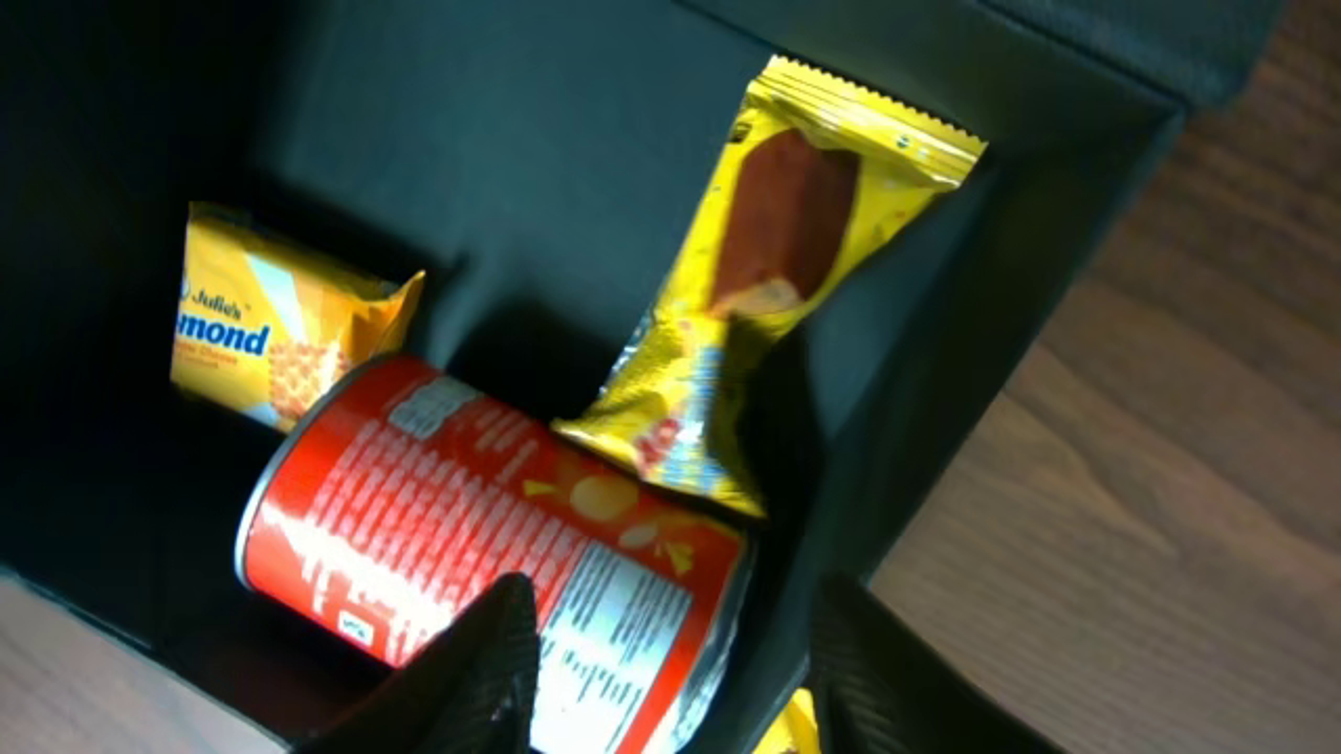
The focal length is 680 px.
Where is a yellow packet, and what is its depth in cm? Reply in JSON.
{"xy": [834, 164], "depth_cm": 14.5}
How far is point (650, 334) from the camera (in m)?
0.16
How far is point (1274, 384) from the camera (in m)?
0.17
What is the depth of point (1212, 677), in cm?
18.2
